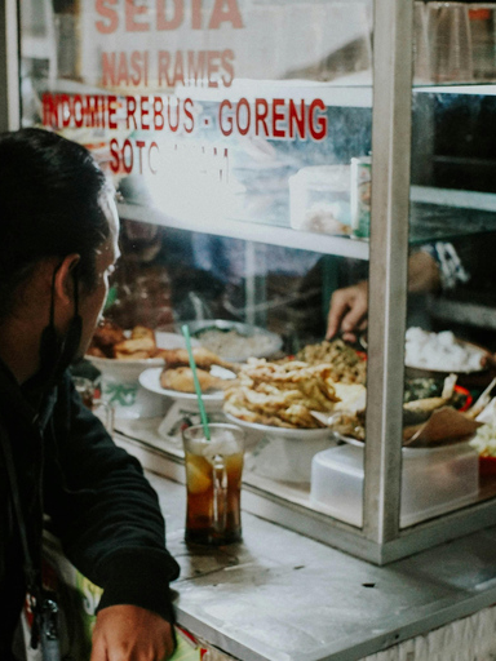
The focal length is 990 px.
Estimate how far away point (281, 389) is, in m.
1.976
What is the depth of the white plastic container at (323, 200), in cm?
177.4
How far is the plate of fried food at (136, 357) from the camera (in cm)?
230.5
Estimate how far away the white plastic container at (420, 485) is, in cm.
177.6
